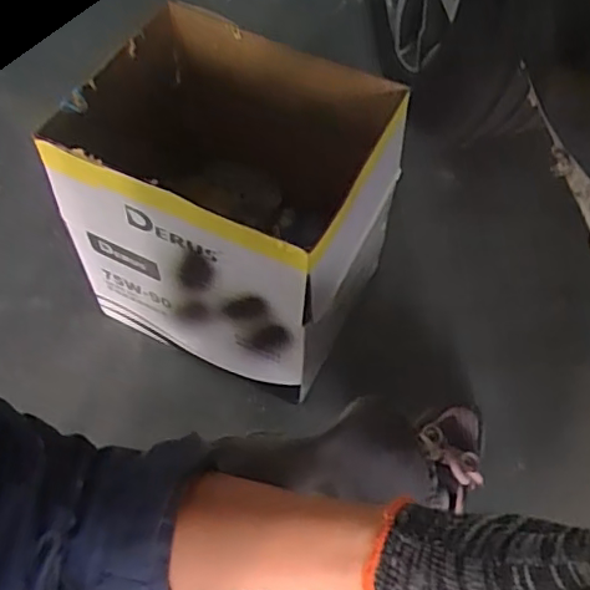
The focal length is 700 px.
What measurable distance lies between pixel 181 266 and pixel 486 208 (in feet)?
1.721

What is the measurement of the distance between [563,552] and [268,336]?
57.3cm

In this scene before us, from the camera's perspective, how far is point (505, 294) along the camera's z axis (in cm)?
117.9

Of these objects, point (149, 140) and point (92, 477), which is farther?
point (149, 140)

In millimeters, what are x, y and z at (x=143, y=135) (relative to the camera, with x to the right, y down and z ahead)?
(-179, -190, 831)

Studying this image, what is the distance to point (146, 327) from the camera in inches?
40.52

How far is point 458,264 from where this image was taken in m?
1.190

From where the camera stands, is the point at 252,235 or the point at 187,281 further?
the point at 187,281

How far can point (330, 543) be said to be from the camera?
0.384 metres

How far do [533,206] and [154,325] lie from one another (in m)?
0.588

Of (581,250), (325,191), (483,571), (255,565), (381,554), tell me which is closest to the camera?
(483,571)

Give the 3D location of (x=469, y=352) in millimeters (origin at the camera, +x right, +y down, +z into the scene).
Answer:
(249, 82, 1000)

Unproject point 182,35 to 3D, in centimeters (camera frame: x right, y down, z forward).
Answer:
(-14.8, -34.0, 91.5)

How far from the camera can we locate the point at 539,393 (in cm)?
96.5

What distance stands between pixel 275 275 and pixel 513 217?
0.507 meters

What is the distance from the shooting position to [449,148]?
1.051 metres

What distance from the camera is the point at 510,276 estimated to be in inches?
45.58

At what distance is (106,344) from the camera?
3.516ft

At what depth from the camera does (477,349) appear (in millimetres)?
997

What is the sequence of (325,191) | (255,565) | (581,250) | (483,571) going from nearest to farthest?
(483,571) < (255,565) < (325,191) < (581,250)

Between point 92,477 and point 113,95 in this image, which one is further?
point 113,95

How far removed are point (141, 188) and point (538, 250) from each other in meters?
0.658

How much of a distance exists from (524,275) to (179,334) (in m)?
0.568
